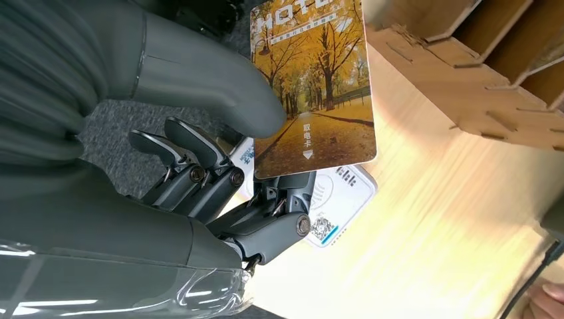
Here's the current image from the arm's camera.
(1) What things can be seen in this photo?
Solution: A dark robotic hand, a card with a picture of autumn trees, a white item with a QR code, a wooden organiser, a light wood table, a black cable and part of a person's hand.
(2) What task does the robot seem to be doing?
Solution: It seems to be handling a picture card over a table, perhaps to pick it up or place it somewhere.
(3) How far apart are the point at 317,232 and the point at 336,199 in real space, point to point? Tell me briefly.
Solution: About 3.2cm, straight-line.
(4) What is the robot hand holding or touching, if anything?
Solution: A card with an autumn tree picture
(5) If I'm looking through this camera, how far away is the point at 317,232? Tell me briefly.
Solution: It's roughly 24.1cm from the lens.
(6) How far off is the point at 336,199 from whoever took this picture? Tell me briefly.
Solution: Approximately 23.8cm.
